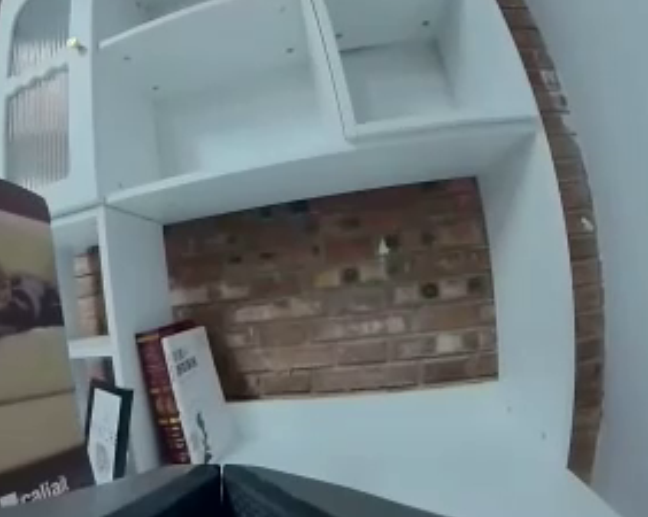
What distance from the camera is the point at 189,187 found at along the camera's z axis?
534mm

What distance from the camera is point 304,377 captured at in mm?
790

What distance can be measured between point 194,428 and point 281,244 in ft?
1.48

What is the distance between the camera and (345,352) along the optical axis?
0.79 meters

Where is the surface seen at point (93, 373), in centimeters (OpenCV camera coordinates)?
(-59.1, 29.8, 73.5)

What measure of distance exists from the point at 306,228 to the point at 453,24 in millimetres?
523

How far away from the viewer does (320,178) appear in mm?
619

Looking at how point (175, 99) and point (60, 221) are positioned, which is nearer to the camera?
point (60, 221)

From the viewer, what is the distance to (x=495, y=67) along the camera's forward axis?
0.56 m

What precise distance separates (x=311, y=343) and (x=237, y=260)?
262 millimetres

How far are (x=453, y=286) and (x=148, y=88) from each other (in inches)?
32.52

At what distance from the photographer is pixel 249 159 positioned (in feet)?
1.68

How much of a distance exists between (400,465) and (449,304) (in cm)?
37.8

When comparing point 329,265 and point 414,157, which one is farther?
point 329,265

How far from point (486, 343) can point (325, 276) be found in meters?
0.40

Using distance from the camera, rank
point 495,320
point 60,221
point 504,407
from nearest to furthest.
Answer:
point 60,221, point 504,407, point 495,320

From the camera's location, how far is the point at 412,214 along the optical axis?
813 mm

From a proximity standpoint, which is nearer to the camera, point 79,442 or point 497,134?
point 79,442

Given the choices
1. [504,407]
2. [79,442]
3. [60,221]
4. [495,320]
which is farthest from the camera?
[495,320]

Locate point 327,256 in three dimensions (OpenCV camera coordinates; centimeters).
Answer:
(0.8, -0.6, 80.9)

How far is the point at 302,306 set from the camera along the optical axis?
2.630 ft

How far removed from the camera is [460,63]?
669mm

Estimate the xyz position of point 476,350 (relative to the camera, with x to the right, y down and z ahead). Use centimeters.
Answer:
(35.6, 20.1, 79.2)
